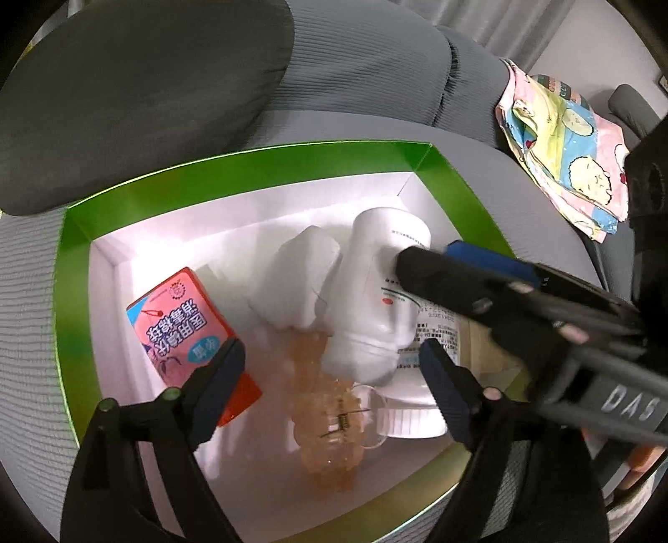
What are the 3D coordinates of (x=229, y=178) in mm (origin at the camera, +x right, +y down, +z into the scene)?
(-56, -50, 120)

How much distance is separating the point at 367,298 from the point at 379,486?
4.71 inches

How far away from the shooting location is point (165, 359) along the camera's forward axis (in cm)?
8.8

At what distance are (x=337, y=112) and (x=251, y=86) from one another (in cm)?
20.7

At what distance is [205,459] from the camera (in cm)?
9.3

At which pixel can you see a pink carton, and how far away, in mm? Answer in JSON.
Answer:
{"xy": [184, 326], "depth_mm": 97}

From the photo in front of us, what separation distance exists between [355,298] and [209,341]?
2.61 inches

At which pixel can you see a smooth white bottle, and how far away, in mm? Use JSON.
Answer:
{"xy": [376, 292], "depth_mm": 108}

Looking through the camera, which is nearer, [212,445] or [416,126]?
[212,445]

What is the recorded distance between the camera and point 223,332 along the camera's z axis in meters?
0.101

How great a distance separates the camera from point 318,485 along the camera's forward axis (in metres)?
0.101

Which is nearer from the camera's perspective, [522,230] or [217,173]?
[217,173]

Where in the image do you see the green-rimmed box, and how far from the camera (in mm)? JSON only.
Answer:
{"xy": [251, 167], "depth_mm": 121}

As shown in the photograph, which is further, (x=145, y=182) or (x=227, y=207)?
(x=227, y=207)

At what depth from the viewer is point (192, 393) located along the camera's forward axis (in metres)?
0.065

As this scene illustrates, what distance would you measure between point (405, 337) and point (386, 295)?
1.9 centimetres

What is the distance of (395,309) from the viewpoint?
0.105 metres

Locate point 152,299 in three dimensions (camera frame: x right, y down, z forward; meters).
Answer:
(-0.085, 0.012, 0.096)

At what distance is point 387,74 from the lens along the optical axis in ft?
0.918

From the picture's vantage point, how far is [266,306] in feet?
0.422
